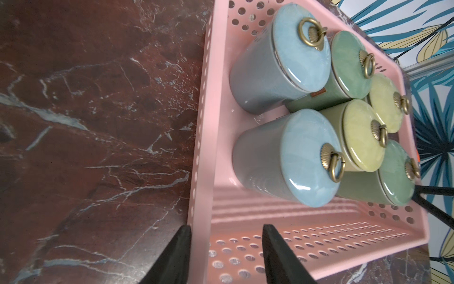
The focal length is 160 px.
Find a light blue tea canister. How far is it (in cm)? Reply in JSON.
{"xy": [281, 69], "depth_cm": 13.8}
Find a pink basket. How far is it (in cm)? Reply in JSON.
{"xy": [341, 235], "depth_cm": 20.6}
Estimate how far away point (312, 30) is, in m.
0.140
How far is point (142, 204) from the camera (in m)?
0.151
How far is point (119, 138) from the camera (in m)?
0.149
